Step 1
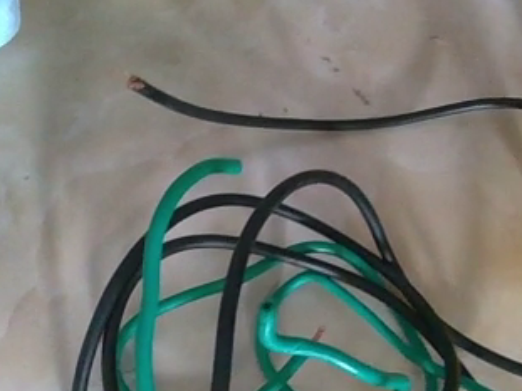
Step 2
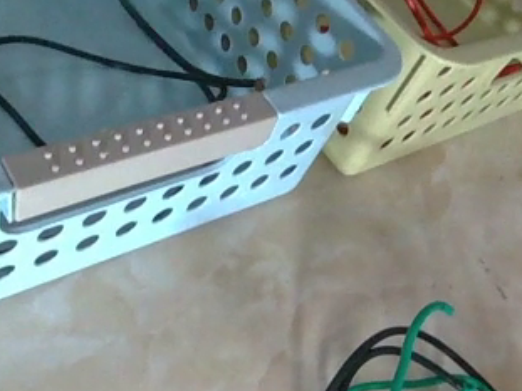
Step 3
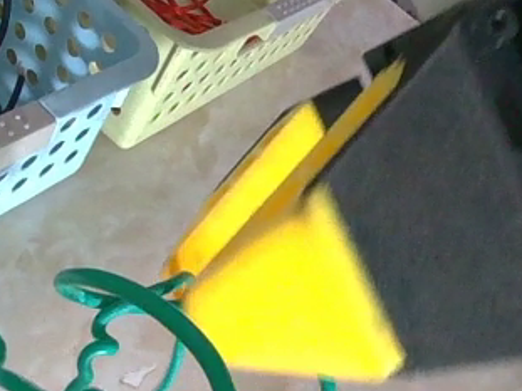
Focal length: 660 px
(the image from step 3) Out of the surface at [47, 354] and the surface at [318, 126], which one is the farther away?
I think the surface at [47, 354].
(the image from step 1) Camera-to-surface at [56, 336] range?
Approximately 150 mm.
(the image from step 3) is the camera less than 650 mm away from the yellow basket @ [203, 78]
yes
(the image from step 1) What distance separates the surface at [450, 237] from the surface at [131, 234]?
Straight line: 87 mm.
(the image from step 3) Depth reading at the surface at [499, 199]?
Looks like 112 mm.
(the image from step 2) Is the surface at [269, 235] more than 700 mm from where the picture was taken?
no
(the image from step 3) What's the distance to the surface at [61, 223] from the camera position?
The surface at [61, 223] sits about 290 mm away.
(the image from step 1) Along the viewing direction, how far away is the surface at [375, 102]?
Its depth is about 204 mm.
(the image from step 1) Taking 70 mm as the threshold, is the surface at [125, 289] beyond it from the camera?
yes
